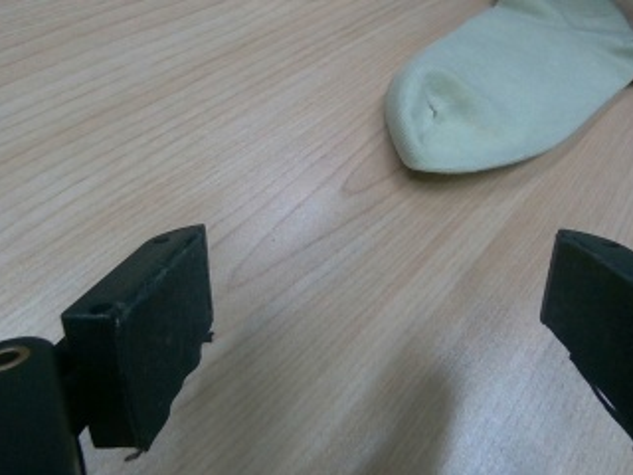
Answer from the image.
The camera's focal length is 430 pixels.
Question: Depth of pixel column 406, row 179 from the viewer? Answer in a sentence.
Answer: From the look of it, pixel column 406, row 179 is 15.2 cm from the camera.

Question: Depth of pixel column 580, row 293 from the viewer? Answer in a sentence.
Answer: From the look of it, pixel column 580, row 293 is 8.1 cm from the camera.

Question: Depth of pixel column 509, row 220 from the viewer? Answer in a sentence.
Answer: From the look of it, pixel column 509, row 220 is 14.8 cm from the camera.

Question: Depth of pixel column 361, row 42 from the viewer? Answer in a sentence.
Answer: From the look of it, pixel column 361, row 42 is 19.5 cm from the camera.

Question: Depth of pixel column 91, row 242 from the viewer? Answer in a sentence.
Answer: From the look of it, pixel column 91, row 242 is 12.4 cm from the camera.

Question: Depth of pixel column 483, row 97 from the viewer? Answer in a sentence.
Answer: From the look of it, pixel column 483, row 97 is 17.4 cm from the camera.

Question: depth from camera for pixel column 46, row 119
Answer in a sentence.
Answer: Seen from the camera, pixel column 46, row 119 lies at a depth of 14.6 cm.

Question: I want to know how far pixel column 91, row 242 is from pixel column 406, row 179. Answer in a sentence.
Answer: The estimated distance from pixel column 406, row 179 to pixel column 91, row 242 is 10.2 cm.

